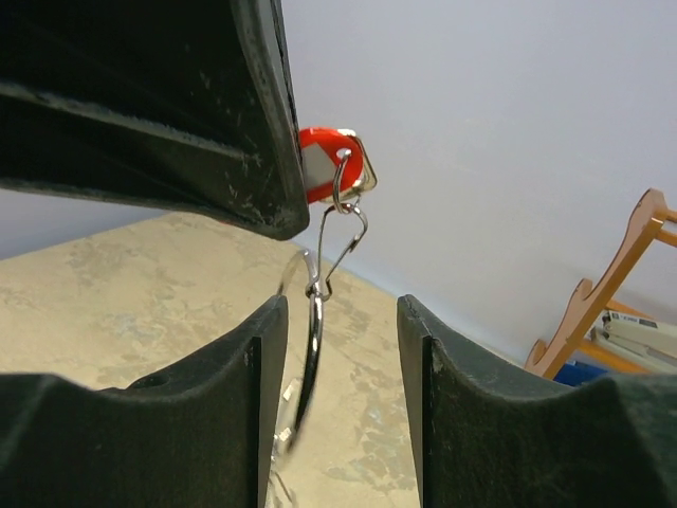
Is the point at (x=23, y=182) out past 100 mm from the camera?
no
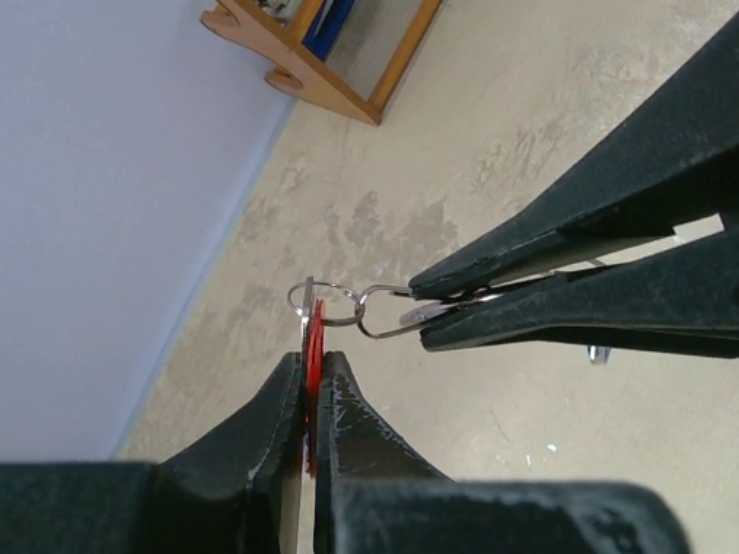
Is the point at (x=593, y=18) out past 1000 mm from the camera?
no
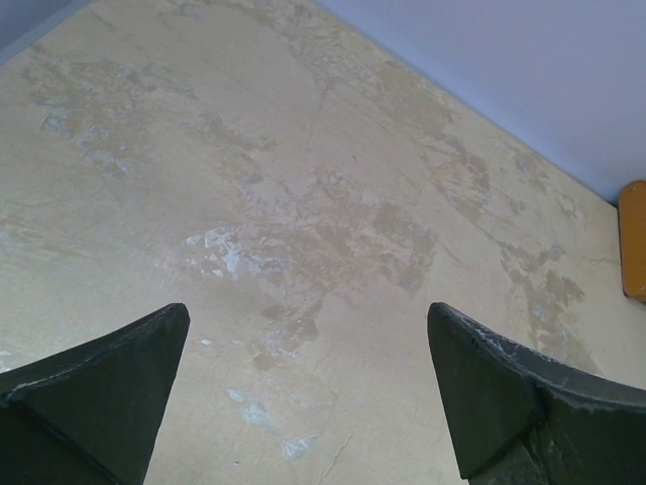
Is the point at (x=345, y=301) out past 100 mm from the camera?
yes
